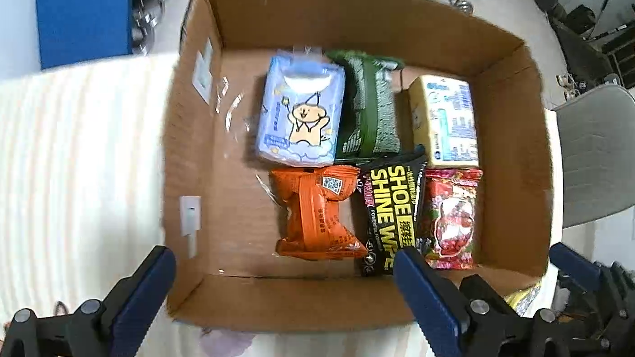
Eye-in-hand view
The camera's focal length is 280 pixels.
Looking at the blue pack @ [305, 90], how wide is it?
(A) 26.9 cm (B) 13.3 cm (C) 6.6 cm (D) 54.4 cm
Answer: C
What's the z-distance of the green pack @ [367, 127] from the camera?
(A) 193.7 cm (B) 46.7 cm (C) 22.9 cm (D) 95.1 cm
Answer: C
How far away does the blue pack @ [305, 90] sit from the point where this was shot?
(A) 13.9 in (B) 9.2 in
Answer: B
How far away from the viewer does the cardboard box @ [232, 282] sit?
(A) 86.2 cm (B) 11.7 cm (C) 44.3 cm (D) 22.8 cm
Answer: D
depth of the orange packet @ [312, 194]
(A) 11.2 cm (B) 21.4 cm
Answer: B
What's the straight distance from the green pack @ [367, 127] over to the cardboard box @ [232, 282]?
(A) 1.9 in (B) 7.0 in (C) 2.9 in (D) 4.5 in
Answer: B
